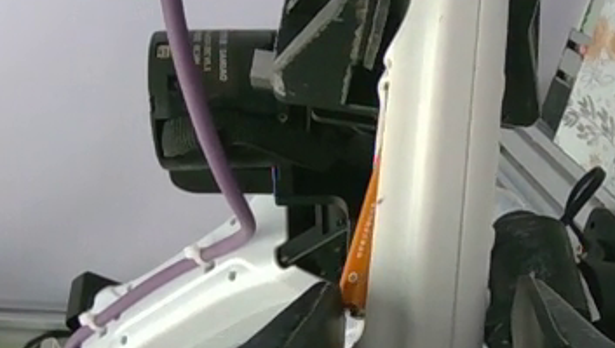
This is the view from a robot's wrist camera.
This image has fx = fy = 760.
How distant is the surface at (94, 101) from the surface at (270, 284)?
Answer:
37.5 cm.
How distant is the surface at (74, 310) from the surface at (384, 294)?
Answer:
39.6 cm.
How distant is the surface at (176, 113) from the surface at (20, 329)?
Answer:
55.2 cm.
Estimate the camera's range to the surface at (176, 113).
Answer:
29.4 cm.
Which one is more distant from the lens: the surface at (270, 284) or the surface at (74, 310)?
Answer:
The surface at (74, 310).
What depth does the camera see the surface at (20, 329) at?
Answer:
76.8 cm.
